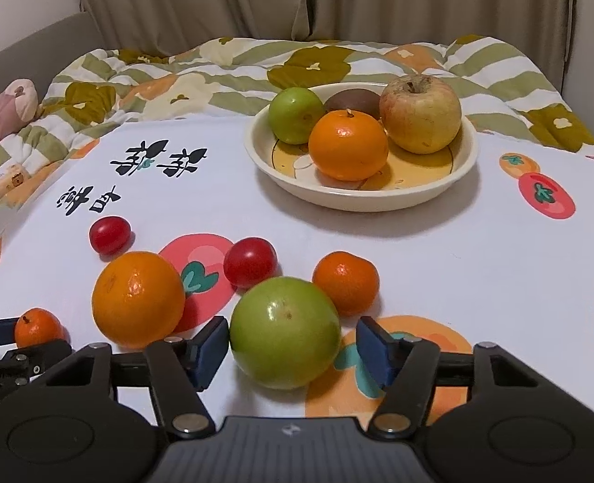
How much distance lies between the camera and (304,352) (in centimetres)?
12.4

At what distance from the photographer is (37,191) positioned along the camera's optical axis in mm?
318

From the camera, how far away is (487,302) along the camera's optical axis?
0.184 meters

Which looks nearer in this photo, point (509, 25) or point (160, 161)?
point (160, 161)

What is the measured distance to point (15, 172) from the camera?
2.250ft

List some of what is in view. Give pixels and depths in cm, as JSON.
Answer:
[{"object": "green apple", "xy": [285, 332], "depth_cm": 12.3}, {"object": "tissue pack", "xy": [2, 185], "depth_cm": 64.8}, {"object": "cream bowl", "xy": [358, 198], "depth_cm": 21.4}]

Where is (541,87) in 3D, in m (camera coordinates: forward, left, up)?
(0.700, -0.685, 0.429)

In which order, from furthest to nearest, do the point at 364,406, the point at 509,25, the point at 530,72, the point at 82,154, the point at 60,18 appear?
1. the point at 60,18
2. the point at 509,25
3. the point at 530,72
4. the point at 82,154
5. the point at 364,406

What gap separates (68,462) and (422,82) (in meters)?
0.309

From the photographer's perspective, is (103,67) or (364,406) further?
(103,67)

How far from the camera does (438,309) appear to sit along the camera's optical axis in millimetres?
186

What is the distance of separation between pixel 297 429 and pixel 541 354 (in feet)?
0.576

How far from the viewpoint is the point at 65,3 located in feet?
3.520

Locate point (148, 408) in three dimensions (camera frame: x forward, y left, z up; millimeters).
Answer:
(148, 76, -85)

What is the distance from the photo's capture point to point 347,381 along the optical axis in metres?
0.164

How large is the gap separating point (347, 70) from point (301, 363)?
33.59 inches

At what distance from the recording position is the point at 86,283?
0.754ft

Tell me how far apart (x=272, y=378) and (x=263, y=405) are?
0.145 feet
